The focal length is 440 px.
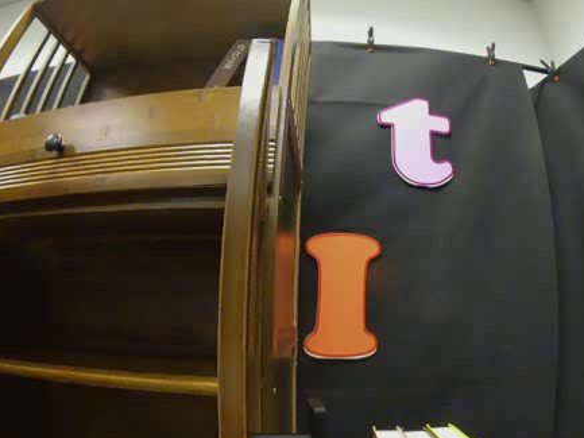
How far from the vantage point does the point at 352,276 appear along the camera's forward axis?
0.983 m

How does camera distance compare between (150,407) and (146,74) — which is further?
(146,74)

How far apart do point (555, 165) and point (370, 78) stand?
60.4cm

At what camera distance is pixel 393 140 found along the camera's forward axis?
1112 mm

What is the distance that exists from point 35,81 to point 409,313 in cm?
107.1

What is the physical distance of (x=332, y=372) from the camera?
91.2 cm

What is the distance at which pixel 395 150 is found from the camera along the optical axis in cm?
110.0

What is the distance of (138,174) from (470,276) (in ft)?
2.627

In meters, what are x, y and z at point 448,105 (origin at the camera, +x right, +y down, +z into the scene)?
(0.434, -0.389, 1.153)

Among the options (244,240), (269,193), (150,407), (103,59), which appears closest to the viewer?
(244,240)

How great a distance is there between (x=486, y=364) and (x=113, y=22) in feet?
4.187

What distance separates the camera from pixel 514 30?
1910 millimetres

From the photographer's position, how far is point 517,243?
974 mm

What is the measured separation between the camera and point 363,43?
1270 mm

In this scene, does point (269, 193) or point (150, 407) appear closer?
point (269, 193)

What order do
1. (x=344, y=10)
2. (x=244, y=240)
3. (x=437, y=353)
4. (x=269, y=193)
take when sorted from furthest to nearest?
(x=344, y=10), (x=437, y=353), (x=269, y=193), (x=244, y=240)

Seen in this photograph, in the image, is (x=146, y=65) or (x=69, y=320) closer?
(x=69, y=320)

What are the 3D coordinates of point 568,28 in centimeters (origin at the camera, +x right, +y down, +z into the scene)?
(130.1, -118.7, 165.2)

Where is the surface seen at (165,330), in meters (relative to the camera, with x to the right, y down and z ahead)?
(-0.253, 0.237, 0.788)

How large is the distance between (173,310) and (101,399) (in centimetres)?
29.0

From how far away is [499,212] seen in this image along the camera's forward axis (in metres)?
1.012

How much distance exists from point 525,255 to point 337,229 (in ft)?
1.574

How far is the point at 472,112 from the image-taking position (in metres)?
1.138
